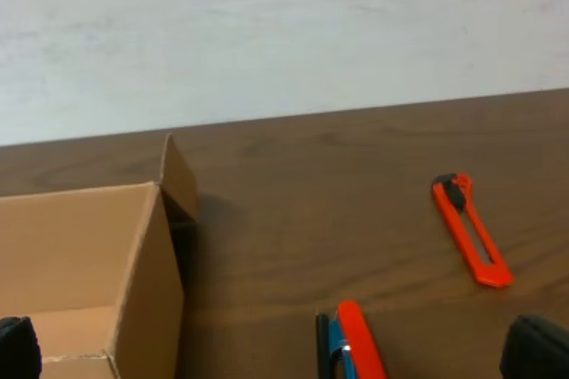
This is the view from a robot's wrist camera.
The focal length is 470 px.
lateral correction for the red box cutter seen at (453,187) = right
forward end effector travel left to the red box cutter seen at (453,187) = 30.8 cm
